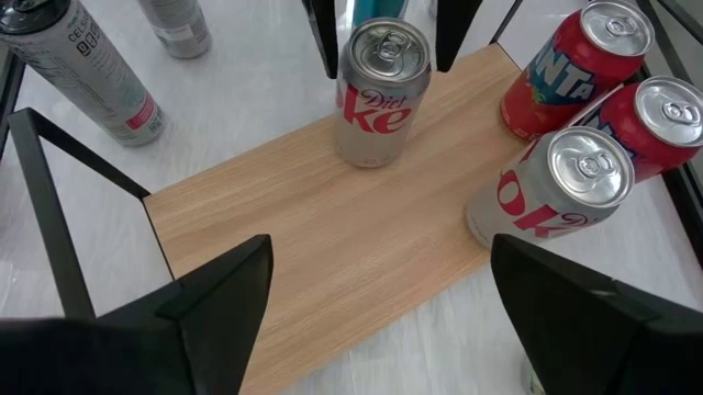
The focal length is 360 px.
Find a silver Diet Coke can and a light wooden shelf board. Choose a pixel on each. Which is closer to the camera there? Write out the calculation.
Silver Diet Coke can: pixel (383, 92), depth ~ 23.5 cm
Light wooden shelf board: pixel (320, 209), depth ~ 31.5 cm
Depths: 23.5 < 31.5
Closer to the camera: silver Diet Coke can
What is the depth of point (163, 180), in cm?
36.1
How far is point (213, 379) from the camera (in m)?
0.072
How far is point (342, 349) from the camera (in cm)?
27.8
